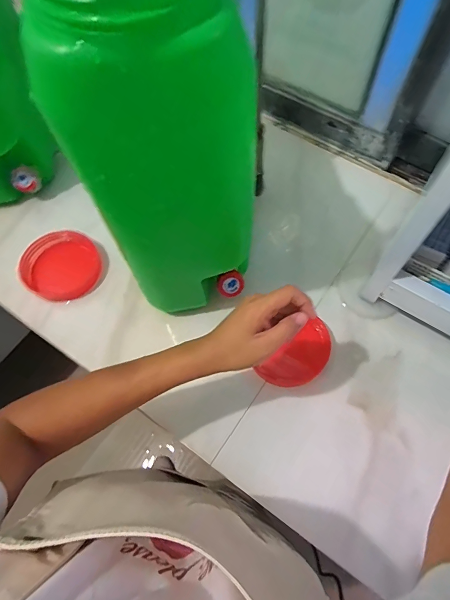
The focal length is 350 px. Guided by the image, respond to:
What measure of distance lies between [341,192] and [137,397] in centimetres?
51.5

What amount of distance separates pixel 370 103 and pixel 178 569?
710 mm

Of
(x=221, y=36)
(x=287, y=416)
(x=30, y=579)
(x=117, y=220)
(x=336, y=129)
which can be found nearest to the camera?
(x=30, y=579)

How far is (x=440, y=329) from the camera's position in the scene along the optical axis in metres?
0.501

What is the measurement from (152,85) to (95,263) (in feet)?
1.339

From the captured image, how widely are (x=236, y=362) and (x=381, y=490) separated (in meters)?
0.283

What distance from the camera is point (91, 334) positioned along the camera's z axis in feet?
1.832

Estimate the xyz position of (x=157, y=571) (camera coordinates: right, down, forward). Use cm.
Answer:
(-4.7, 19.1, 24.0)

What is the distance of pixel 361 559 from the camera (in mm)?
407

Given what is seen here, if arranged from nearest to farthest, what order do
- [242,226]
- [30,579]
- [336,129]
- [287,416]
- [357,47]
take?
[30,579], [242,226], [287,416], [357,47], [336,129]

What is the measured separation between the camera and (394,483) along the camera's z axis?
438 millimetres

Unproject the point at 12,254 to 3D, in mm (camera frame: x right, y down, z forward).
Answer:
(-366, -77, 632)

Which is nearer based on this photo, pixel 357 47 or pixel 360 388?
pixel 360 388

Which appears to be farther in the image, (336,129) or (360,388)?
(336,129)

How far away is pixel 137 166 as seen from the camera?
296 millimetres

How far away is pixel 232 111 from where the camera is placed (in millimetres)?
278

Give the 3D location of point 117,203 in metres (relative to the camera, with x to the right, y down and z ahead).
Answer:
(-0.098, -0.087, 0.331)

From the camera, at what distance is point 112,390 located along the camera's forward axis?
1.143 feet

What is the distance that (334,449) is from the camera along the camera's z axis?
47.1cm

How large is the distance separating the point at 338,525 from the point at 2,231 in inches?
27.45

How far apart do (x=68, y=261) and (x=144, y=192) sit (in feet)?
1.106

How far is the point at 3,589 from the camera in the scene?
0.189 m

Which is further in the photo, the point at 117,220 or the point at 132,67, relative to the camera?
the point at 117,220
